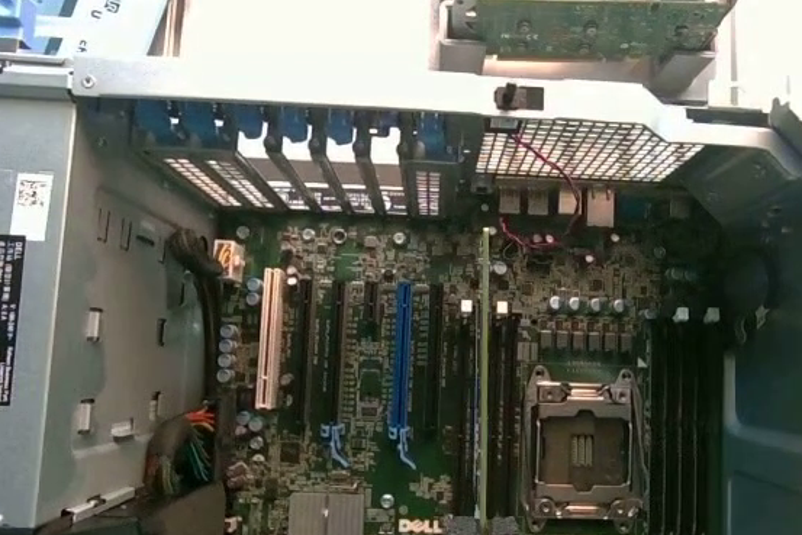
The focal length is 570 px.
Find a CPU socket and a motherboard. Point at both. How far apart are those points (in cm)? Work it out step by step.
CPU socket: at (583, 445), depth ≈ 36.1 cm
Motherboard: at (430, 373), depth ≈ 36.0 cm
Difference across the image ≈ 10.7 cm
Depth difference = 36.1 − 36.0 = 0.1 cm
Total distance = √(difference across the image² + depth difference²) = √(10.7² + 0.1²) = 10.7 cm
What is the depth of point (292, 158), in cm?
27.0
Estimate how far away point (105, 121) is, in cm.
24.0
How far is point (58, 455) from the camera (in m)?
0.22
